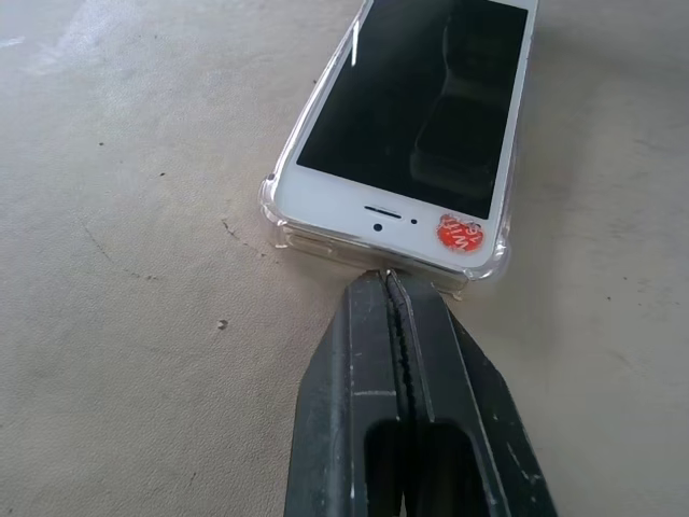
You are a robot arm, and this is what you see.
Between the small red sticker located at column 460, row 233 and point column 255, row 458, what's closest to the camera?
The closer one is point column 255, row 458.

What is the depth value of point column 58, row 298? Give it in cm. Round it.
Looks like 10 centimetres.

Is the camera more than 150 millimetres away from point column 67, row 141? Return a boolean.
False

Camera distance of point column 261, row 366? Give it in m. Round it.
It's 0.09 metres away.

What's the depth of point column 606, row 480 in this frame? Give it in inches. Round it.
Approximately 3 inches.

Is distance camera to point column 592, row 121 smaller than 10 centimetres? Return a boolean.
False

